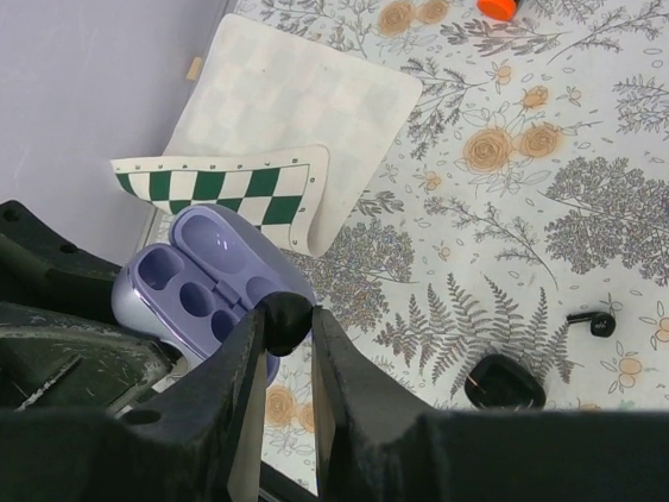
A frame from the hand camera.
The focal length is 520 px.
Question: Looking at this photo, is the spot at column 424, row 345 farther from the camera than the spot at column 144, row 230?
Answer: No

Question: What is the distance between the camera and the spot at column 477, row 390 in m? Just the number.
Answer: 0.389

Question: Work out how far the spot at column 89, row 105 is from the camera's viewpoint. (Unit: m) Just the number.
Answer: 0.625

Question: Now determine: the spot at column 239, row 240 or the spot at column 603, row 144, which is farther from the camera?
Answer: spot at column 603, row 144

